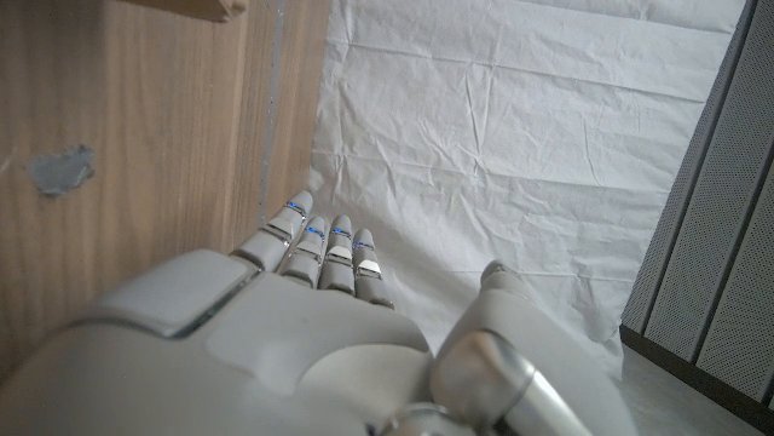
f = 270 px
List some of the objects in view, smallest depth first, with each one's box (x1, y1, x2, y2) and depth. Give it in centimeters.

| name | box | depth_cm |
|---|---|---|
| brown wooden panel | [0, 0, 328, 380] | 15.8 |
| white fabric sheet | [310, 0, 744, 377] | 58.3 |
| gray perforated panel | [622, 2, 751, 333] | 133.7 |

